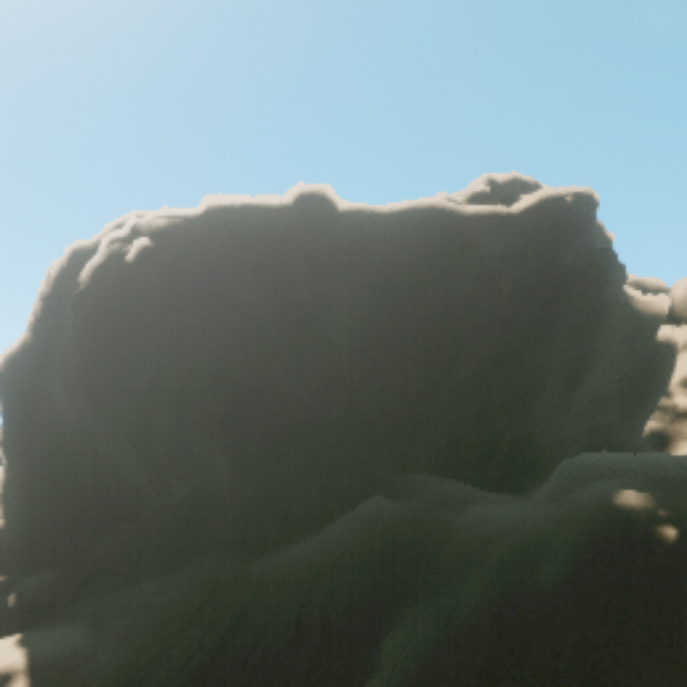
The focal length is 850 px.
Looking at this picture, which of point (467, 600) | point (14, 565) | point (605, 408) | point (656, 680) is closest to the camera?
point (656, 680)

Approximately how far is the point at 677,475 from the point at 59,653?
96.8 feet

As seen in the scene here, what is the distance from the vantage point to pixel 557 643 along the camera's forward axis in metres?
28.7

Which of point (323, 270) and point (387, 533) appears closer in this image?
point (387, 533)

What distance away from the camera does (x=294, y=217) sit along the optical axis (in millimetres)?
50403

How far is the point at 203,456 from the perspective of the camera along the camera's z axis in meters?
48.8

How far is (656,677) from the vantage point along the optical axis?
27735 mm

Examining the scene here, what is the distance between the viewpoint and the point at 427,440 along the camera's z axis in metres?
48.8

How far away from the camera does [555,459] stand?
49.3m

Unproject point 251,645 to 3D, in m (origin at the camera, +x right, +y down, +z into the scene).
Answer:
(-4.35, 14.55, 39.36)

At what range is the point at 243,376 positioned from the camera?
155ft

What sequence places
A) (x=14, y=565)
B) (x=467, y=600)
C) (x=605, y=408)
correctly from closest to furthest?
(x=467, y=600) < (x=14, y=565) < (x=605, y=408)

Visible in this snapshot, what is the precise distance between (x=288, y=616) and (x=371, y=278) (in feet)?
68.3

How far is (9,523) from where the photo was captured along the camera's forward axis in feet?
167

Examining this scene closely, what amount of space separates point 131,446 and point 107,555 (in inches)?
253

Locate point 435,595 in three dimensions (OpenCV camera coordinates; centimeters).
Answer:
(387, 1070, 3465)

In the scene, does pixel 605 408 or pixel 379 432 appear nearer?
pixel 379 432

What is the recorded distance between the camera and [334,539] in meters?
40.7

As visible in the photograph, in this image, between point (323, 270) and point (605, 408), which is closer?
point (323, 270)

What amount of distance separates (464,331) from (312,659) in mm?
20623

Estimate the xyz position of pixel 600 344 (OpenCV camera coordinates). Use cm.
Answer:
(1716, 41, 5644)

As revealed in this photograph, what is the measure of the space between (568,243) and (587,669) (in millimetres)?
34018

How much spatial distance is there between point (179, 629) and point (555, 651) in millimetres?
20047
